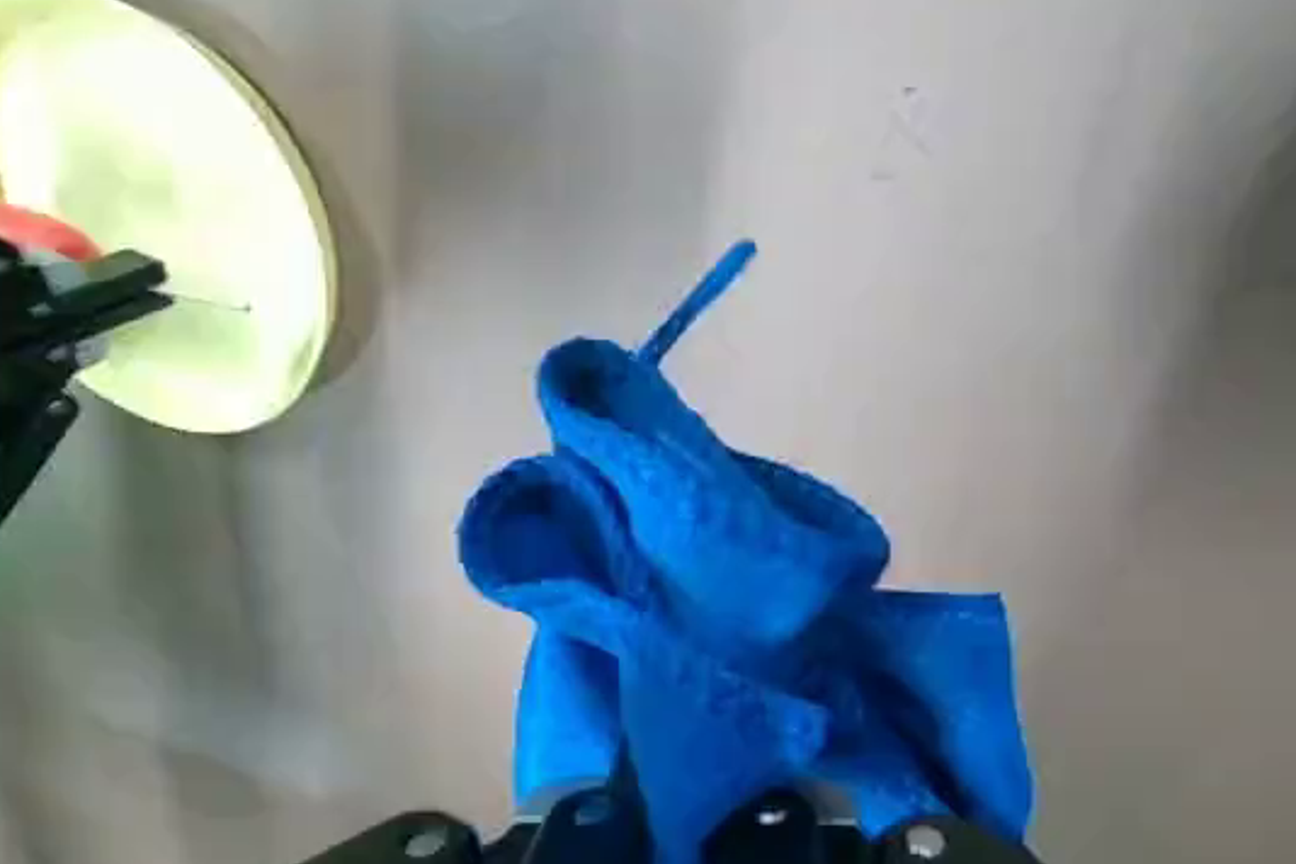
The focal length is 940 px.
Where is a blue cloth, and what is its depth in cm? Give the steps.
Position in the image: (692, 578)
Endpoints: (517, 744), (885, 537)
Span in pixels = √((885 − 517)² + (744 − 537)²) = 422 px
True span ≈ 6.3 cm
Depth = focal length × true span ÷ span in pixels = 940 × 6.3 ÷ 422 = 14.0 cm
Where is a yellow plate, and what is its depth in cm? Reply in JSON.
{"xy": [120, 129], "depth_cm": 37.1}
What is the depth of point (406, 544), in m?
0.439
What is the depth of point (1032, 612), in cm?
36.6
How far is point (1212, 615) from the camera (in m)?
0.346
